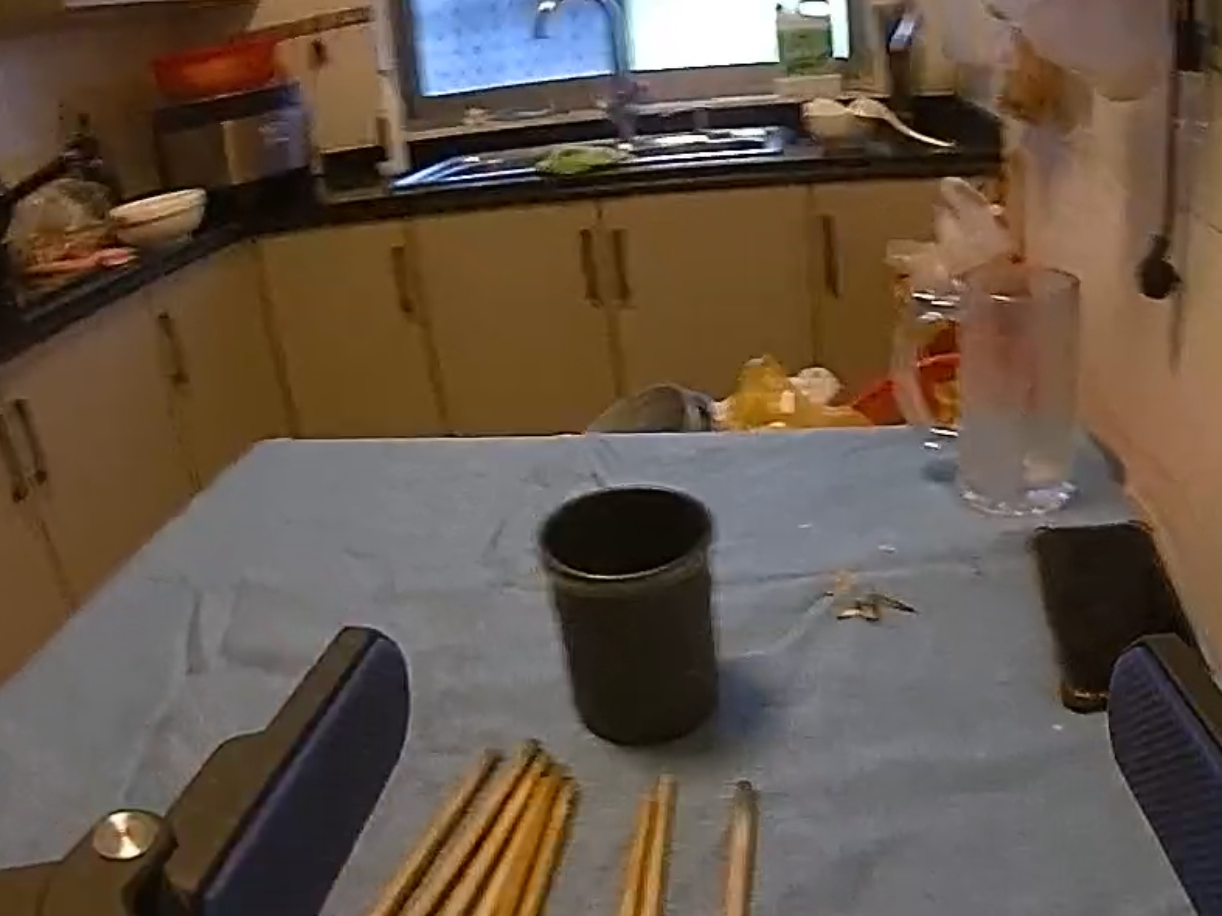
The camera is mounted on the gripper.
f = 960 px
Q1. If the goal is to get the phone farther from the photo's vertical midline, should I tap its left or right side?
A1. Left.

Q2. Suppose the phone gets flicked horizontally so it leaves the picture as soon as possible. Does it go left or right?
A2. Right.

